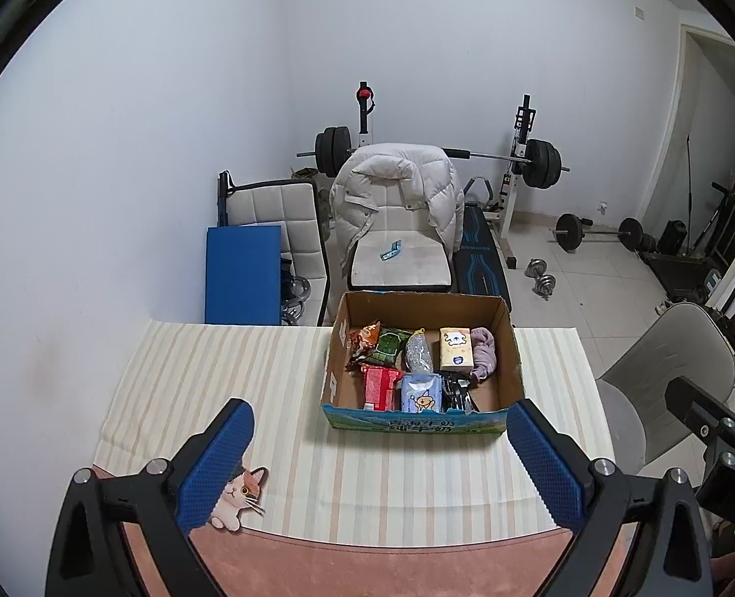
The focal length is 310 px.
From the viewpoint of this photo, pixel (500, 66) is 1.4 m away.
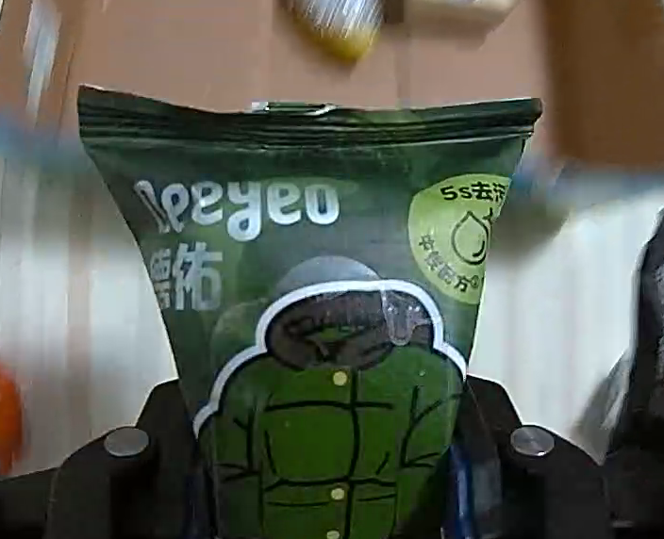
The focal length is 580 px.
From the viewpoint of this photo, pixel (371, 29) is 0.3 m away.
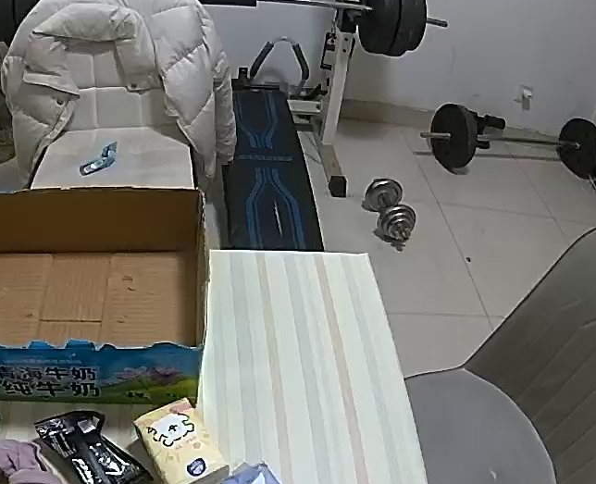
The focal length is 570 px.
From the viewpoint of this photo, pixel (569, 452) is 0.9 m away.
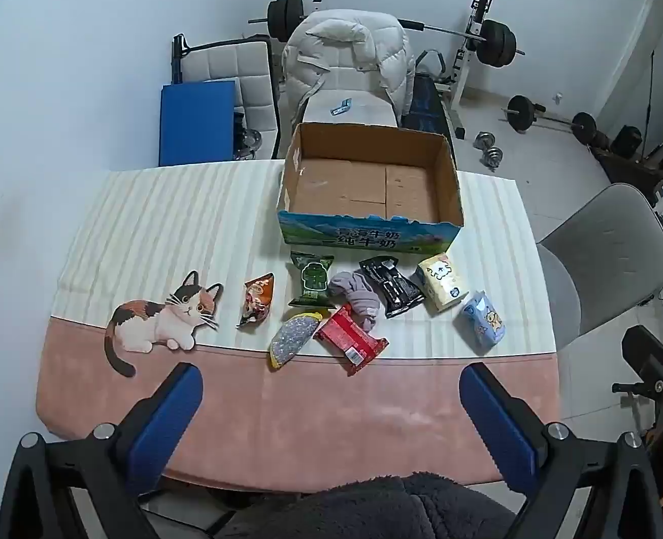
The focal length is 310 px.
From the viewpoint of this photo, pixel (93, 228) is 0.6 m away.
